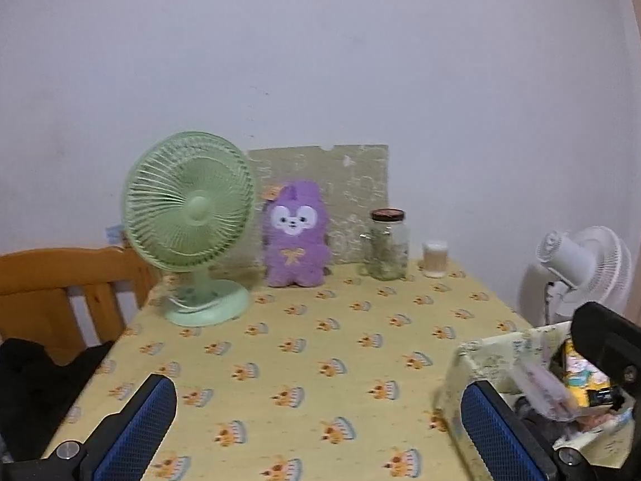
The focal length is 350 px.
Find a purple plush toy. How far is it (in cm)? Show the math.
Position in the image: (295, 225)
Opposite edges: (295, 181), (298, 285)
Span in pixels = √((298 − 295)² + (285 − 181)²) = 104 px
Physical span ≈ 22.1 cm
Depth = focal length × physical span / span in pixels = 350 × 22.1 / 104 = 74.4 cm
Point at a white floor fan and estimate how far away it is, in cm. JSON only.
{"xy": [590, 263], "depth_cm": 67.1}
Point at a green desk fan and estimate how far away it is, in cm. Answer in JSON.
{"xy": [189, 194], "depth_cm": 45.9}
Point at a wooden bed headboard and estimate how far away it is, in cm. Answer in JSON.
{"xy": [22, 288], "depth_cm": 71.2}
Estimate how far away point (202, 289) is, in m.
0.619
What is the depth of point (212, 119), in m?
0.666
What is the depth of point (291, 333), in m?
0.537
